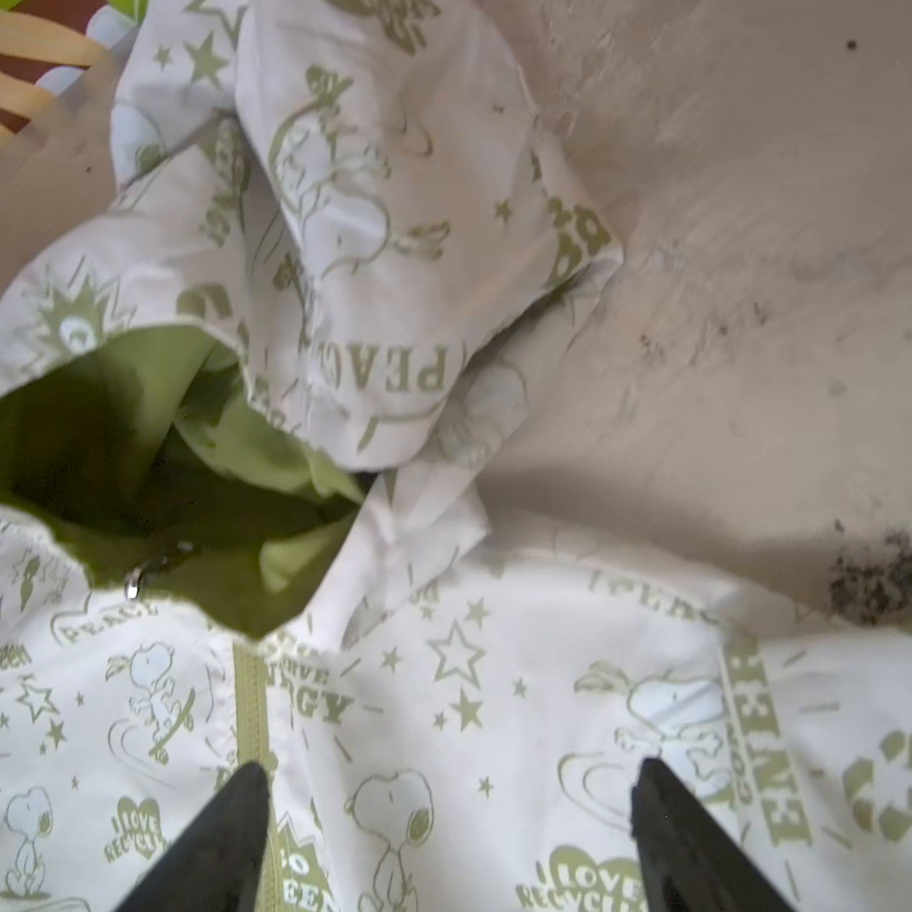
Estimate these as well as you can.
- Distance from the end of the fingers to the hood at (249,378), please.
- The gap is 13.2 cm.
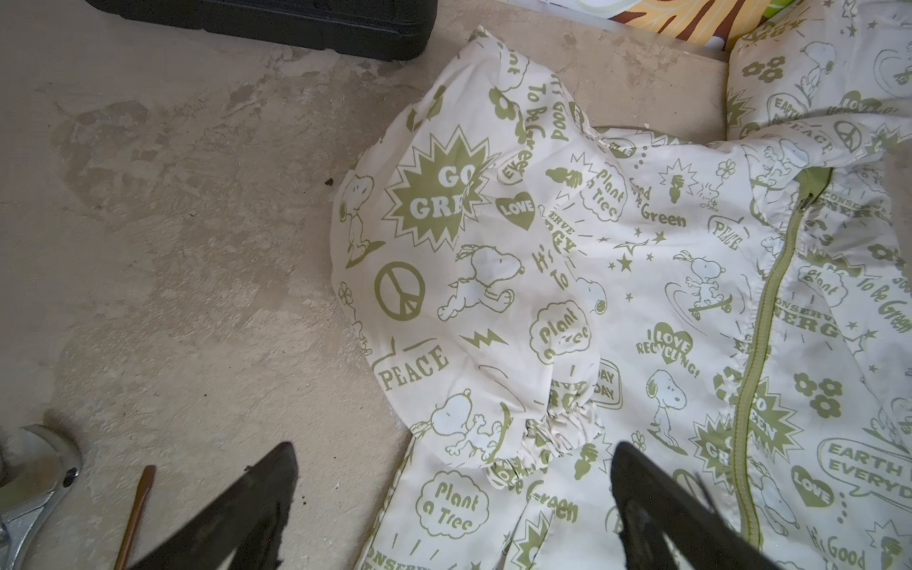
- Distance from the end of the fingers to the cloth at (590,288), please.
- The gap is 20.8 cm.
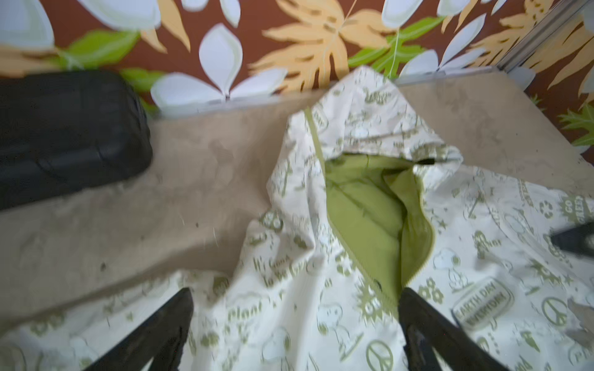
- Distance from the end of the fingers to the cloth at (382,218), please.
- The gap is 25.4 cm.
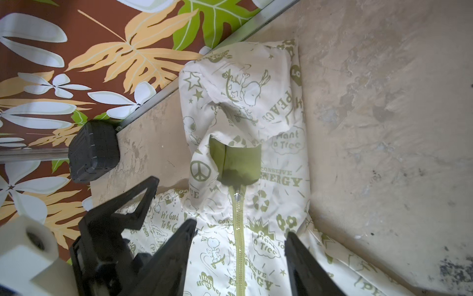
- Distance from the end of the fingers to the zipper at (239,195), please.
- The gap is 16.9 cm.
